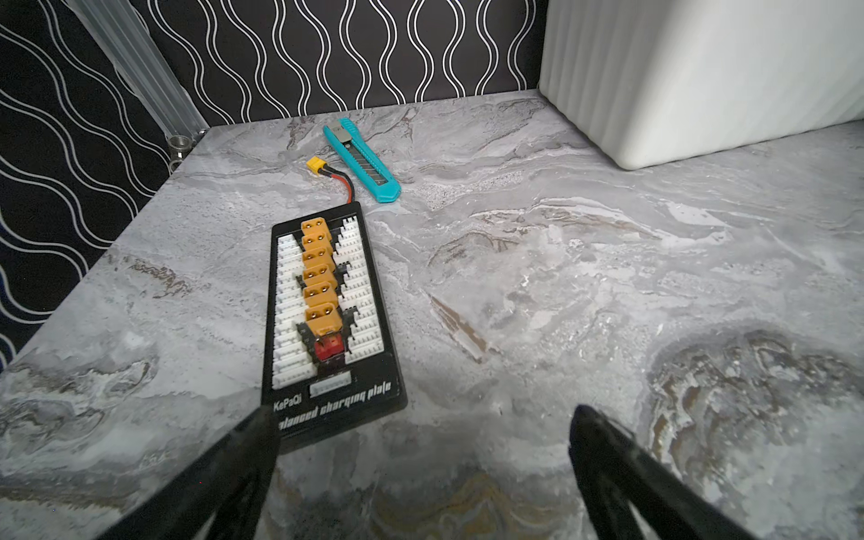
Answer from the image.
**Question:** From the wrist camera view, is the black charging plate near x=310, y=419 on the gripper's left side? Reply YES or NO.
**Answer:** YES

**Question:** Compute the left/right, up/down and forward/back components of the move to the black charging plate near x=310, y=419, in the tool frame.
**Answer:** 2.1 in left, 1.5 in down, 1.2 in forward

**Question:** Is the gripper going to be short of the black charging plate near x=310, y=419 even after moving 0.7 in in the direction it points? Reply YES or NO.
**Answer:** YES

